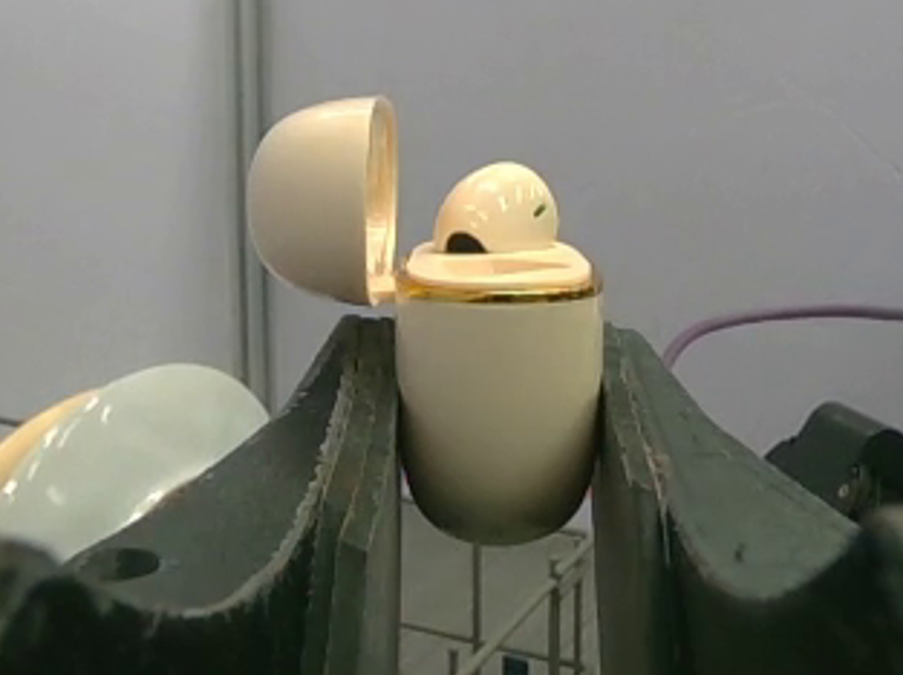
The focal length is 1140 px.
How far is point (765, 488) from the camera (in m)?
0.090
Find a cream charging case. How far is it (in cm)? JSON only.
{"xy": [497, 327], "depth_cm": 11.3}
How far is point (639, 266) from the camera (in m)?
0.905
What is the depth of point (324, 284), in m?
0.139
